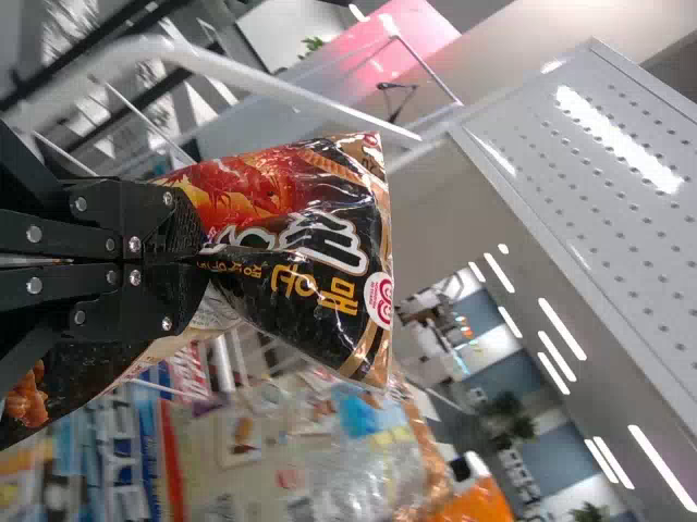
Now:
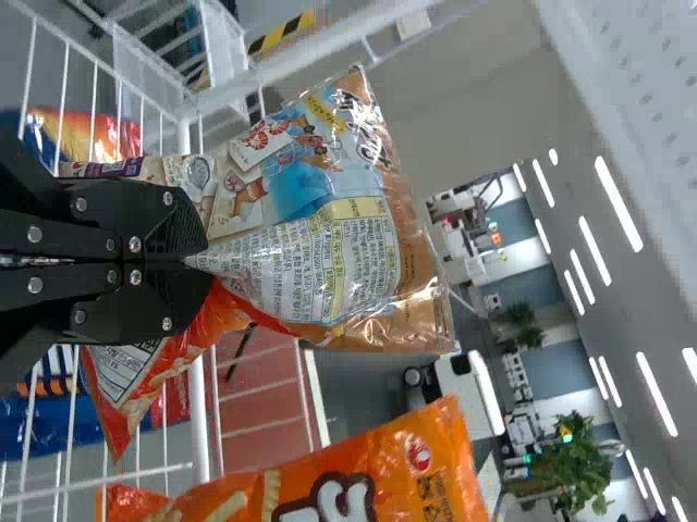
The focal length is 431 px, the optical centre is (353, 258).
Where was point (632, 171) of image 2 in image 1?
[577, 276]
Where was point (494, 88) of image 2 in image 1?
[442, 201]
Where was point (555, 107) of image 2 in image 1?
[497, 209]
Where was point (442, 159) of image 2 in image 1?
[407, 266]
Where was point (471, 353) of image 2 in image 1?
[467, 455]
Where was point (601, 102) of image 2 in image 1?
[542, 229]
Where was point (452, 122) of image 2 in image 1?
[410, 233]
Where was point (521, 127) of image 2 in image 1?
[471, 230]
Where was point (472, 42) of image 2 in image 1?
[416, 166]
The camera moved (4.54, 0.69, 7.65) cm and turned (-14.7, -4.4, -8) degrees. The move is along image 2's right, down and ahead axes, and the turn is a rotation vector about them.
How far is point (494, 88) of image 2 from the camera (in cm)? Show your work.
In image 1: (442, 201)
Lens distortion: small
Without the rotation = (442, 201) rotated by (14.7, 4.4, 8) degrees = (500, 97)
Disparity in y = 97 - 88 = 9 px, too small to triangulate
Estimated depth ~ 151.4 cm
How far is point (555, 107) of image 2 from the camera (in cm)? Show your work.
In image 1: (497, 209)
Lens distortion: small
Without the rotation = (497, 209) rotated by (14.7, 4.4, 8) degrees = (559, 113)
Disparity in y = 113 - 107 = 6 px, too small to triangulate
Estimated depth ~ 163.3 cm
